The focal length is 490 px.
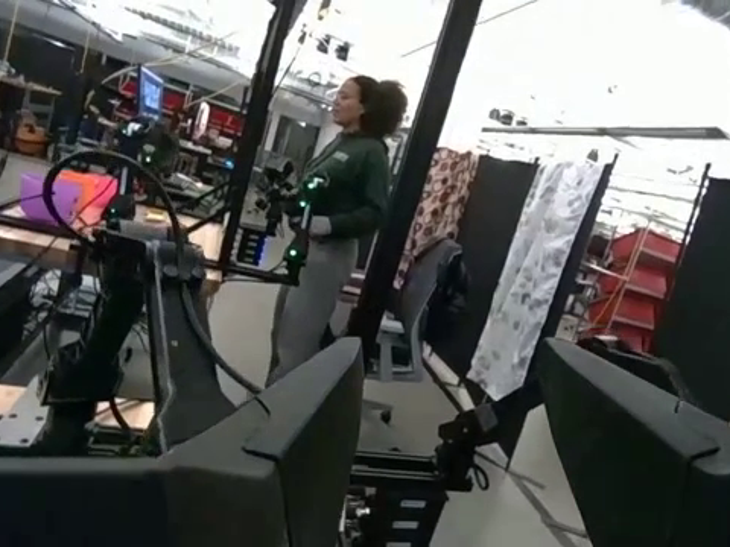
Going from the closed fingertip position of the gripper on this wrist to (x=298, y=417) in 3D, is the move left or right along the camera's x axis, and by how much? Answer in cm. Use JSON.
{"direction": "left", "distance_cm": 3.0}

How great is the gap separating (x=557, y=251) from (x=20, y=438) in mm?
2536

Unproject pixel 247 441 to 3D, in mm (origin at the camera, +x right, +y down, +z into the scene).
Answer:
(-15, 22, 65)

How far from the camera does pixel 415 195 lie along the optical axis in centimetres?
69.6

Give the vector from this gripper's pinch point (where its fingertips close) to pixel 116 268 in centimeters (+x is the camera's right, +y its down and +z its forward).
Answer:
(-25.4, -2.5, 38.0)

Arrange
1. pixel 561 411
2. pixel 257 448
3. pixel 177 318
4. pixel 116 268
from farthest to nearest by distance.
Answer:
pixel 116 268
pixel 177 318
pixel 561 411
pixel 257 448

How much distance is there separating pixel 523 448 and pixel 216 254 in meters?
2.308

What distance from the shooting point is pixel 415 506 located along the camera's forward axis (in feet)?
2.754

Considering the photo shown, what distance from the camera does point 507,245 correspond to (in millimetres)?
3368

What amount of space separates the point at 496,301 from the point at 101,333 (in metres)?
2.933

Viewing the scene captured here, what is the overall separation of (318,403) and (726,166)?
4523 mm

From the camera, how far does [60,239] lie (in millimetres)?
1668

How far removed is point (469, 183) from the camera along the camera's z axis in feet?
13.931

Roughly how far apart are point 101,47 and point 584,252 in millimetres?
4753

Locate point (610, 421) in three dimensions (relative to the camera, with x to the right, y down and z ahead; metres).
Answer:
(0.037, 0.023, 0.071)

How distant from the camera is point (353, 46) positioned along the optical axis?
182.73 inches

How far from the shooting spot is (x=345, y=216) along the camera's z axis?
2.067m

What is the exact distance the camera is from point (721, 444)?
0.186 ft

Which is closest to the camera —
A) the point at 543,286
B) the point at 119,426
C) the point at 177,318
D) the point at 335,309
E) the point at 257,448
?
the point at 257,448

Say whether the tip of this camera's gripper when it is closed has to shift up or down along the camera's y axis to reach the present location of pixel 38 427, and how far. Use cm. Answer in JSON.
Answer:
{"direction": "down", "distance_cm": 19.2}

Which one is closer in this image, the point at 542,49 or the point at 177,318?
the point at 177,318

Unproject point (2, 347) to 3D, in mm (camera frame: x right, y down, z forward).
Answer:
(-1362, 280, 1986)

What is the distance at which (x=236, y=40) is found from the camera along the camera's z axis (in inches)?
189.88

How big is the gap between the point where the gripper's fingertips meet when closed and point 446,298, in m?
2.297

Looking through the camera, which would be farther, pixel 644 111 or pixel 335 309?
pixel 644 111

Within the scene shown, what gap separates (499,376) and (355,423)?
120.00 inches

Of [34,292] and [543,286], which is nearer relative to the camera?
[34,292]
